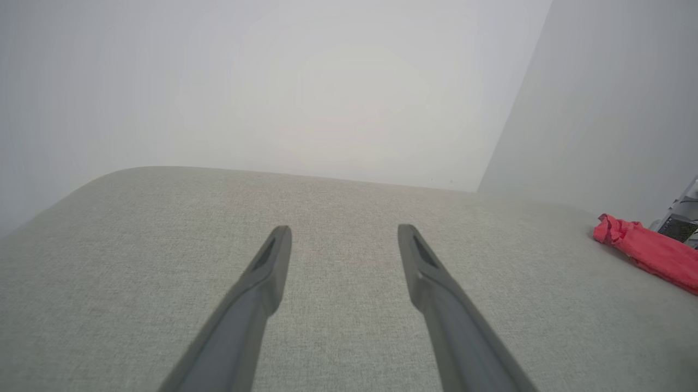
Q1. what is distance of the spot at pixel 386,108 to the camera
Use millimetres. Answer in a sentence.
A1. From the lens, the spot at pixel 386,108 is about 683 mm away.

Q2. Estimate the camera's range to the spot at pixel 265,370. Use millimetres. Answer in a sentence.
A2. The spot at pixel 265,370 is at a depth of 195 mm.

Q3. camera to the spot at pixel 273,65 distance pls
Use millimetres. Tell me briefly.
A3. The depth at the spot at pixel 273,65 is 608 mm.

